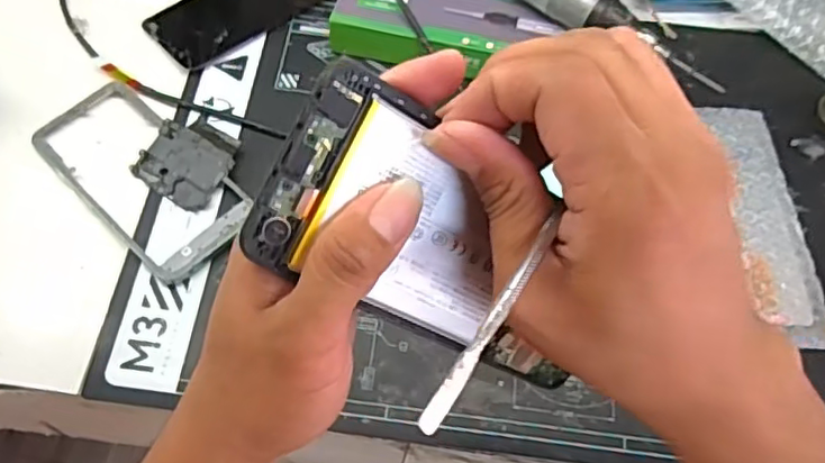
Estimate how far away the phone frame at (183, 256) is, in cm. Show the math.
Edge pixels: (76, 103), (215, 254)
Physical size ≈ 13.5 cm
Apparent size = √((215 − 76)² + (254 − 103)²) = 205 px
Focal length ≈ 690 px
Depth = focal length × physical size ÷ apparent size = 690 × 13.5 ÷ 205 = 45.4 cm
